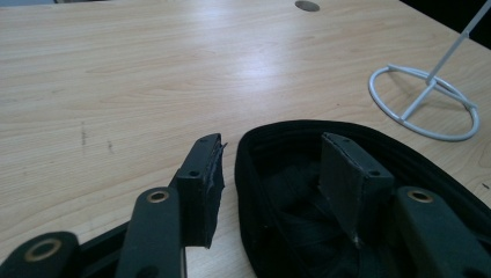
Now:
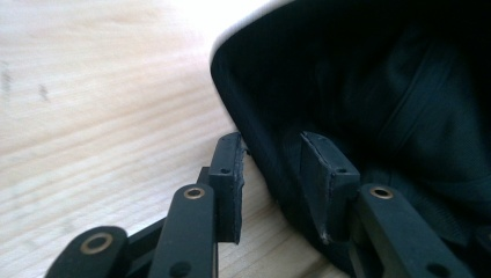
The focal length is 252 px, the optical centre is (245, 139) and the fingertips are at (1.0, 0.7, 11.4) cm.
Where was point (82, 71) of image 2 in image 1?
[139, 130]
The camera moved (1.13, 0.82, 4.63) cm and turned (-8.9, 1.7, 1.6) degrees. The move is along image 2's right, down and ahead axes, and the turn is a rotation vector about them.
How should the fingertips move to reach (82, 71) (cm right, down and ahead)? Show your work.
Match in image 1: (139, 130)
Lens distortion: small
Corrected for the turn = (139, 130) rotated by (8.9, -1.7, -1.6) degrees = (127, 93)
Disparity in x = 127 - 82 = 45 px
Pixels from centre = 127 - 245 = -118 px
Depth = (focal length * move right - pixels from centre * move ahead) / disparity = (252 * 1.13 - (-118) * 4.63) / 45 = (284.76 - (-546.34)) / 45 = 831.1 / 45 = 18.5 cm
Right of the camera = (x - centre x) * depth / focal length = (82 - 245) * 18.5 / 252 = -12.0 cm
Down from the camera = (y - centre y) * depth / focal length = (71 - 139) * 18.5 / 252 = -5.0 cm
Offset = (right, down, depth) - fingertips = (-12.0, -5.0, 18.5) - (1.0, 0.7, 11.4) = (-13.0, -5.7, 7.1) cm
Between the fingers? no
